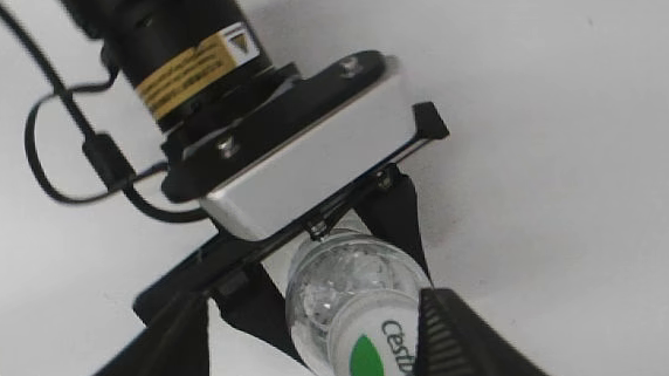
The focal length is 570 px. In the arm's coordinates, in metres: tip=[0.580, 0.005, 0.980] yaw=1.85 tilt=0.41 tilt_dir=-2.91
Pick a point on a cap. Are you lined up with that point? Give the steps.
Cap: pixel (381, 366)
Going straight down, the gripper lands at: (308, 276)
Error right in the image ≈ 0.018 m
Error up in the image ≈ -0.014 m
Image right, in the arm's axes = (cos(yaw), sin(yaw)) = (cos(1.85), sin(1.85)) = (-0.276, 0.961)
Image up, in the arm's axes = (-sin(yaw), cos(yaw)) = (-0.961, -0.276)
Move = error right × image right + error up × image up = 0.018 × (-0.276, 0.961) + (-0.014) × (-0.961, -0.276) = (0.008, 0.021) m
Goal = tip + move = (0.580, 0.005) + (0.008, 0.021) = (0.588, 0.026) m
Distance to move = √(0.008² + 0.021²) = 0.022 m
Lined up (within 0.02 m)? 0.022 ≥ 0.02, so no
